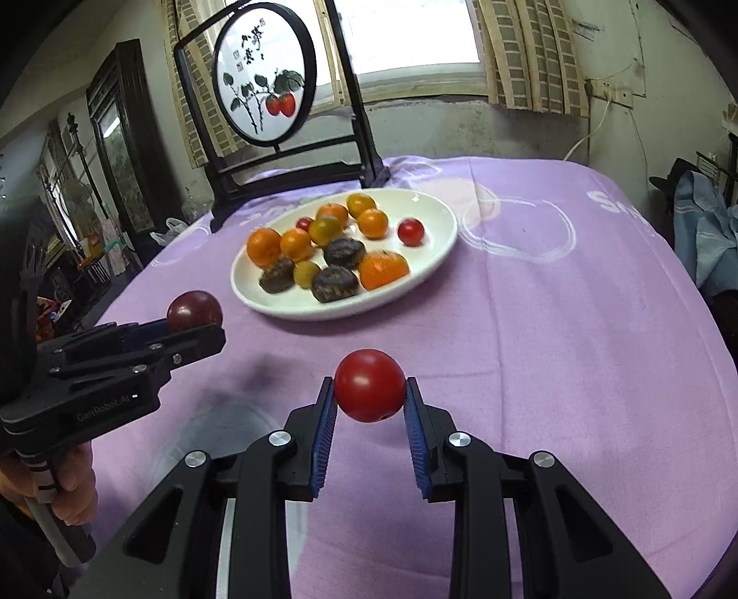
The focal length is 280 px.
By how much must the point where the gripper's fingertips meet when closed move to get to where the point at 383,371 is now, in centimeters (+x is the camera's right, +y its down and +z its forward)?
(0.4, -1.4, -2.2)

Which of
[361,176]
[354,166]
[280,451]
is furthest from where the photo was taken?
[354,166]

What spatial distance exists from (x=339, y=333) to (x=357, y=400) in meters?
0.138

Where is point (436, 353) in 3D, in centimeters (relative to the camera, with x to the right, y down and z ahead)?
(4.9, 2.9, 20.6)

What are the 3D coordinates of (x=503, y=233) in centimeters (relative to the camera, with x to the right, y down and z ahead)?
(14.7, -8.9, 28.1)

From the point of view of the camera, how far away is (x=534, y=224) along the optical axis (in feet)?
0.930

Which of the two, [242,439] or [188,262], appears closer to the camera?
[242,439]

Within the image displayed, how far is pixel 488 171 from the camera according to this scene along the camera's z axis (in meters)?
0.409

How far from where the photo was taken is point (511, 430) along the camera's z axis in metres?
0.149

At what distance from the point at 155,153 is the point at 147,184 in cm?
19.3

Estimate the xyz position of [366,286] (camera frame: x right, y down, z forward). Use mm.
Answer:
(-3, -24, 244)

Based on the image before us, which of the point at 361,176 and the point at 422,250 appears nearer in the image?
the point at 422,250

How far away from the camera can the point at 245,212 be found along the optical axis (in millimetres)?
534

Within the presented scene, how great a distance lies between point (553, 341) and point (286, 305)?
0.240 m

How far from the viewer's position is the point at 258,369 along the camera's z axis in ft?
0.746

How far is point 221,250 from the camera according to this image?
1.367 ft

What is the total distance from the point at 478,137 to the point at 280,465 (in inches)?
43.46

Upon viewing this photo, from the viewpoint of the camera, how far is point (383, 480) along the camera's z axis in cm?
14.7

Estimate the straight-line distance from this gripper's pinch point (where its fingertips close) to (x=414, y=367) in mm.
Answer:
79

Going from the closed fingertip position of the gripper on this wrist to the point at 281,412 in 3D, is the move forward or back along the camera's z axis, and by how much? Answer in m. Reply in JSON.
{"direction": "forward", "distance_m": 0.064}

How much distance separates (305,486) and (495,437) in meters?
0.131

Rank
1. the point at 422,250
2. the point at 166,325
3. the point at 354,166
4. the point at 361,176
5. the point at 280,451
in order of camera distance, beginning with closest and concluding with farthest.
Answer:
the point at 280,451
the point at 166,325
the point at 422,250
the point at 361,176
the point at 354,166

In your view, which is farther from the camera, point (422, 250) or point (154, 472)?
point (422, 250)

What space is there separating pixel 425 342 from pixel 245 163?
1.667 feet

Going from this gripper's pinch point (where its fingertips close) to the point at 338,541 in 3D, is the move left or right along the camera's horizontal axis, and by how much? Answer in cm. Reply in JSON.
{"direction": "left", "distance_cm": 1.9}

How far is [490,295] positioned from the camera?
23.1 cm

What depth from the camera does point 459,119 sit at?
0.805 metres
